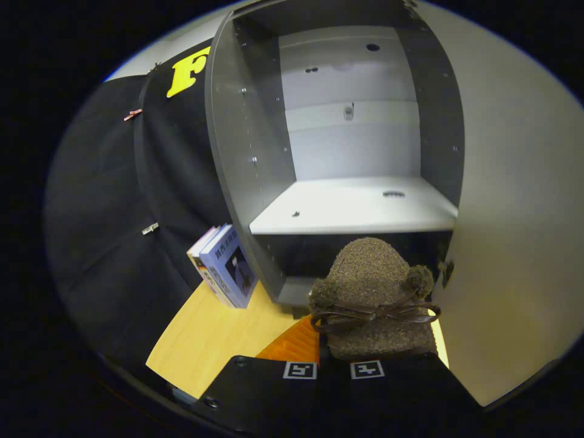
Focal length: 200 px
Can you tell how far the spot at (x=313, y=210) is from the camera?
Somewhere near 34.2 centimeters.
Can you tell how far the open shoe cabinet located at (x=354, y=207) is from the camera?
Somewhere near 32.1 centimeters.
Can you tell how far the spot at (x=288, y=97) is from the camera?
Somewhere near 45.3 centimeters.
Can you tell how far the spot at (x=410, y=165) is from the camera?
Somewhere near 43.4 centimeters.
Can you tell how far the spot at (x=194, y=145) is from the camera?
Somewhere near 72.1 centimeters.
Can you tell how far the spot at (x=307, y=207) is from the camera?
Somewhere near 36.2 centimeters.
